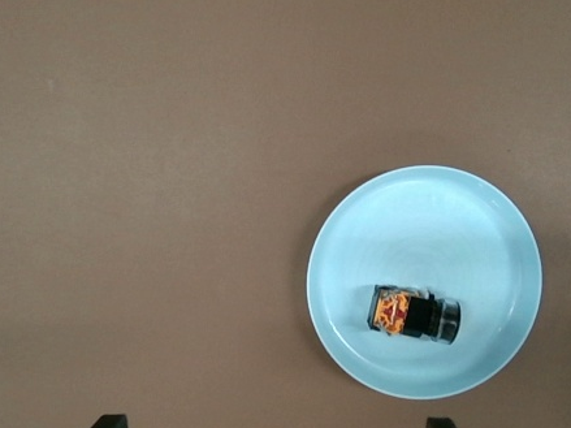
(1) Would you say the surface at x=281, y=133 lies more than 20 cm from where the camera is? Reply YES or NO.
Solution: YES
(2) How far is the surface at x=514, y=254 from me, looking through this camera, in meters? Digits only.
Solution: 0.395
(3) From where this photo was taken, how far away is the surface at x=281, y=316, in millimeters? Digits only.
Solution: 411
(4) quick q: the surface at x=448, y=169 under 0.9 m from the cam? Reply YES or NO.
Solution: YES
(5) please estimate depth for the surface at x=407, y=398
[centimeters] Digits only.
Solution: 38.8
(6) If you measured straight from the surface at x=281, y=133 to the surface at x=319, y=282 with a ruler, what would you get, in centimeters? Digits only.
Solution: 12.3
